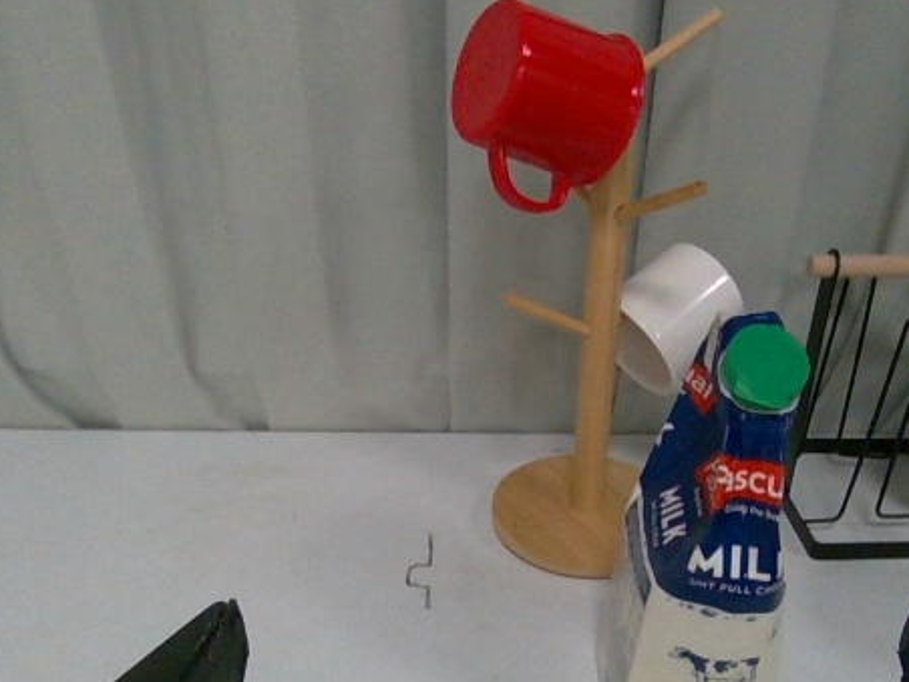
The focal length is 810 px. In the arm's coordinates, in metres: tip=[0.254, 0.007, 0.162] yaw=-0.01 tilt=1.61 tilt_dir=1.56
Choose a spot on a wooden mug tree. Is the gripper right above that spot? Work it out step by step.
Wooden mug tree: at (558, 507)
Spot straight below the gripper: below the image
Error right in the image ~ 0.044 m
Error up in the image ~ 0.366 m
Image right, in the arm's axes = (cos(yaw), sin(yaw)) = (cos(-0.01), sin(-0.01)) = (1.000, -0.010)
Image up, in the arm's axes = (-sin(yaw), cos(yaw)) = (0.010, 1.000)
Move = error right * image right + error up * image up = 0.044 * (1.000, -0.010) + 0.366 * (0.010, 1.000) = (0.048, 0.366) m
Target = tip + move = (0.254, 0.007) + (0.048, 0.366) = (0.302, 0.373) m
Length of the move = sqrt(0.048**2 + 0.366**2) = 0.369 m
Lined up (within 0.02 m)? 0.369 >= 0.02, so no
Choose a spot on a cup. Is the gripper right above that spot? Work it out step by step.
Cup: at (550, 91)
Spot straight below the gripper: below the image
Error right in the image ~ 0.019 m
Error up in the image ~ 0.302 m
Image right, in the arm's axes = (cos(yaw), sin(yaw)) = (cos(-0.01), sin(-0.01)) = (1.000, -0.010)
Image up, in the arm's axes = (-sin(yaw), cos(yaw)) = (0.010, 1.000)
Move = error right * image right + error up * image up = 0.019 * (1.000, -0.010) + 0.302 * (0.010, 1.000) = (0.022, 0.302) m
Target = tip + move = (0.254, 0.007) + (0.022, 0.302) = (0.276, 0.309) m
Length of the move = sqrt(0.022**2 + 0.302**2) = 0.303 m
Lined up (within 0.02 m)? 0.303 >= 0.02, so no
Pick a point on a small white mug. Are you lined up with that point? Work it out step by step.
Small white mug: at (674, 298)
Spot straight below the gripper: below the image
Error right in the image ~ 0.102 m
Error up in the image ~ 0.364 m
Image right, in the arm's axes = (cos(yaw), sin(yaw)) = (cos(-0.01), sin(-0.01)) = (1.000, -0.010)
Image up, in the arm's axes = (-sin(yaw), cos(yaw)) = (0.010, 1.000)
Move = error right * image right + error up * image up = 0.102 * (1.000, -0.010) + 0.364 * (0.010, 1.000) = (0.106, 0.363) m
Target = tip + move = (0.254, 0.007) + (0.106, 0.363) = (0.360, 0.370) m
Length of the move = sqrt(0.106**2 + 0.363**2) = 0.378 m
Lined up (within 0.02 m)? 0.378 >= 0.02, so no
